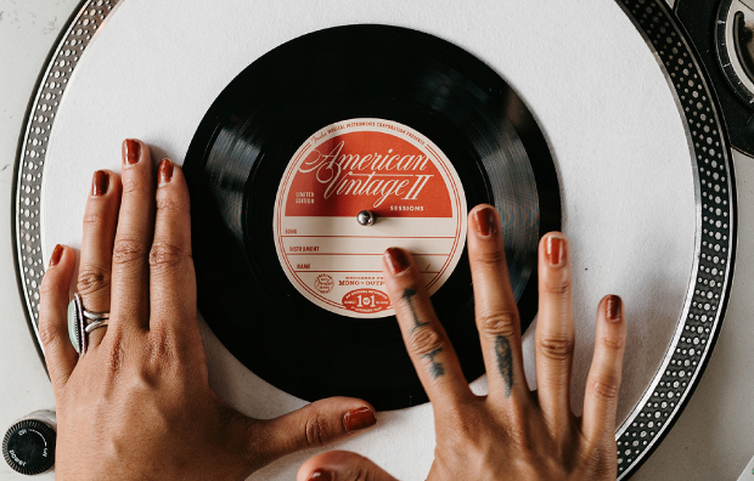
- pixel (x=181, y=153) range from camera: 9 inches
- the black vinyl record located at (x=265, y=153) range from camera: 9 inches
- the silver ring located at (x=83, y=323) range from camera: 9 inches
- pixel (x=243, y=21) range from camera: 9 inches
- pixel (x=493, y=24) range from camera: 9 inches
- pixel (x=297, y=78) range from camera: 9 inches
